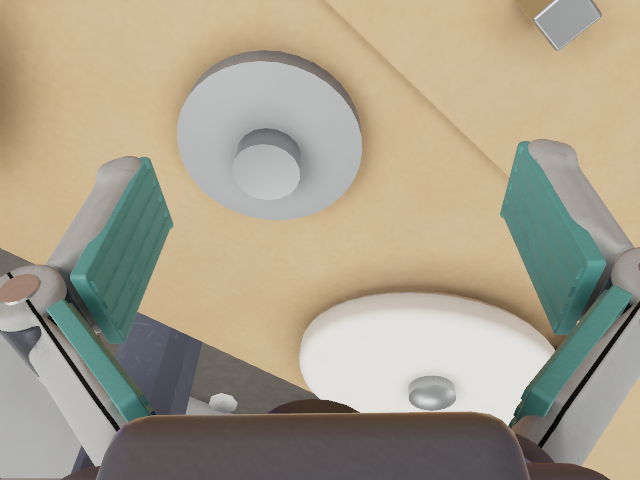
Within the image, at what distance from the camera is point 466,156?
0.332 metres

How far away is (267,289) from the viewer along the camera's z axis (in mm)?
434

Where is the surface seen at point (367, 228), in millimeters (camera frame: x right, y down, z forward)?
(38, -9, 380)

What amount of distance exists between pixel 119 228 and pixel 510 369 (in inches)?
15.86

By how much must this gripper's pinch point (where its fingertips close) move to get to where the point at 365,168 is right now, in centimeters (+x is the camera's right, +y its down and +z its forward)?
(2.9, -3.5, 20.6)

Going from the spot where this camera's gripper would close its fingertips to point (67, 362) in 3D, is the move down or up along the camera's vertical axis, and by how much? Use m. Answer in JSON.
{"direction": "down", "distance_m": 0.037}

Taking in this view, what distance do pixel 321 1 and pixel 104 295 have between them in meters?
0.221

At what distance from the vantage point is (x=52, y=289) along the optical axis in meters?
0.094

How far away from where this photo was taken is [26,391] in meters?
1.755

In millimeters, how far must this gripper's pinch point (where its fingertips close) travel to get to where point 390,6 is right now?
168

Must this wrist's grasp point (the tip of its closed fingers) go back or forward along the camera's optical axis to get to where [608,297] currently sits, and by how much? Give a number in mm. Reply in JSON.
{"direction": "back", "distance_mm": 49}

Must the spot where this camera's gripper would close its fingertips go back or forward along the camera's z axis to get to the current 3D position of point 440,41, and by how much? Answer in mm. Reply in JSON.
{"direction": "forward", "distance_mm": 135}

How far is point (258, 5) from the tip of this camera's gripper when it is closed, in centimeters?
17.8

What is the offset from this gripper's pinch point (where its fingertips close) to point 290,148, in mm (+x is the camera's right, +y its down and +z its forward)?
(-21, -40, 156)

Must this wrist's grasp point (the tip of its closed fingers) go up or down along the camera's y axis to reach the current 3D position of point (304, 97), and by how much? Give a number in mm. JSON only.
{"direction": "up", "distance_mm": 68}

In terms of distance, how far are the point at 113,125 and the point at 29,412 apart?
1.807 metres

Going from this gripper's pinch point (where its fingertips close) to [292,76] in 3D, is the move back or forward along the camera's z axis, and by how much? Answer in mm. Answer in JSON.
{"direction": "forward", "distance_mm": 141}

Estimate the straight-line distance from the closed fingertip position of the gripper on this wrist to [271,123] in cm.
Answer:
17.0

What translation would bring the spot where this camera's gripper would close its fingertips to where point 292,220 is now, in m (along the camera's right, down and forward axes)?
(-0.025, 0.001, 0.241)

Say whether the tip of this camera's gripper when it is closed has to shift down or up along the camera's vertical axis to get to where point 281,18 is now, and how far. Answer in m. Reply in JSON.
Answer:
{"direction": "up", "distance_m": 0.109}
